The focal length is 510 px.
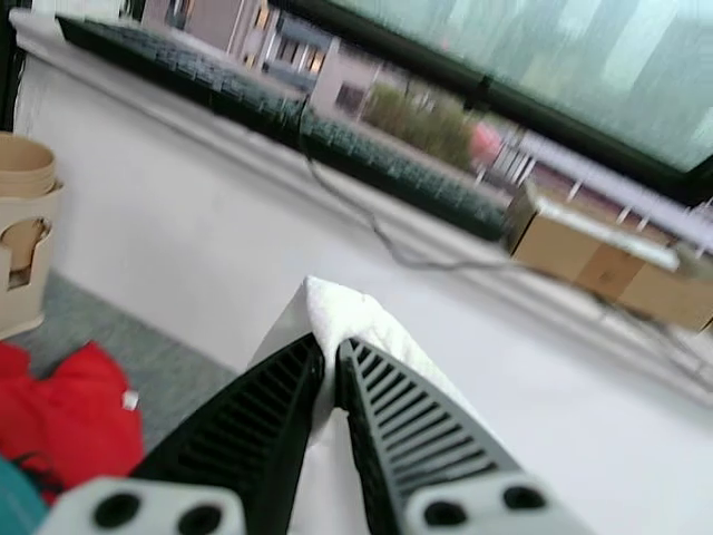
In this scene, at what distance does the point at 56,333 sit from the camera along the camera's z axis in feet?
1.663

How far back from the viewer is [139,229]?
54.3 cm

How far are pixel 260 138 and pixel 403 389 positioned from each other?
1.309 ft

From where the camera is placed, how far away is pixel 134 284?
571 millimetres

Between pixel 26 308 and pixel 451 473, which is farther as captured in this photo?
pixel 26 308

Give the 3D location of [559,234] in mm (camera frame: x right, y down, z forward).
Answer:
(176, -23, 422)

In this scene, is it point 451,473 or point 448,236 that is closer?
point 451,473

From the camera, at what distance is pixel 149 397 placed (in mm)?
496

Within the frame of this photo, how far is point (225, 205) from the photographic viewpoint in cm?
50.8

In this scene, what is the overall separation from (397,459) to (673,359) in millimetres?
460

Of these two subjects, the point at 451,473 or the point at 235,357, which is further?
the point at 235,357

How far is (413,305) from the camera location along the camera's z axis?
19.48 inches

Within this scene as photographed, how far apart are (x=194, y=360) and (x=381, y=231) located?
26.3 cm

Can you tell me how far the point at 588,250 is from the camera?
42.1 centimetres

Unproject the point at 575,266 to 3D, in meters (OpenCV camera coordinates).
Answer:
(0.193, 0.004, 0.431)

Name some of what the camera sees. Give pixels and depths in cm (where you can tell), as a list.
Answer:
- beige container (22, 251)
- red shirt (67, 402): 43.5 cm

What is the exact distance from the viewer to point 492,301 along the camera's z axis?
0.470 meters

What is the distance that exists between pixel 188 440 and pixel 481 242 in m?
0.400
